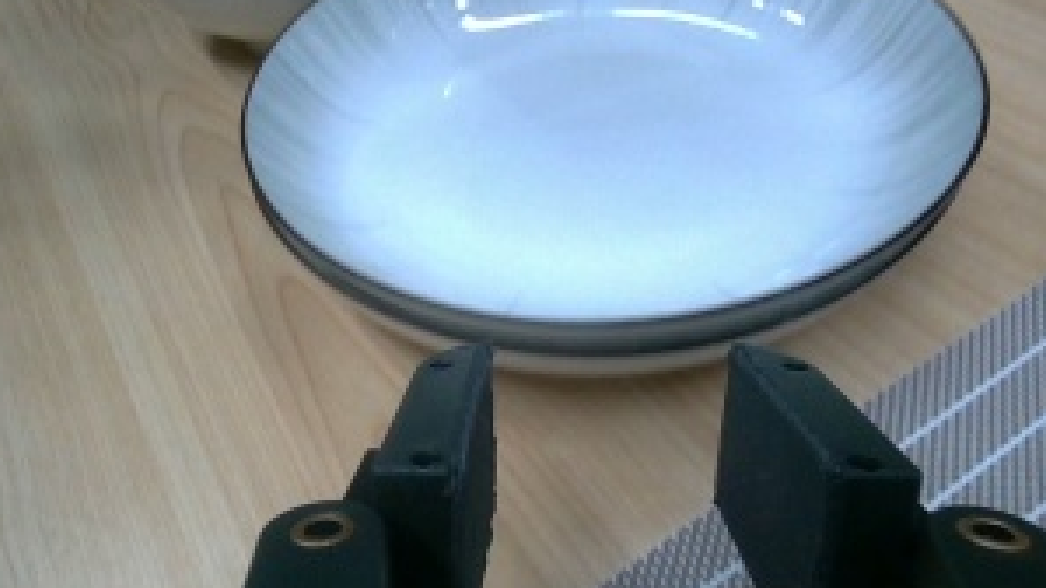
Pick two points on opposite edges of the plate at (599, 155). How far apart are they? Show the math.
Actual span ≈ 15.7 cm
Edge pixels: (250, 162), (970, 162)
Apparent span = 970 − 250 = 720 px
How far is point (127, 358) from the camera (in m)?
0.194
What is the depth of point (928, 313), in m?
0.183
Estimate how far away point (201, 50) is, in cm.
28.6
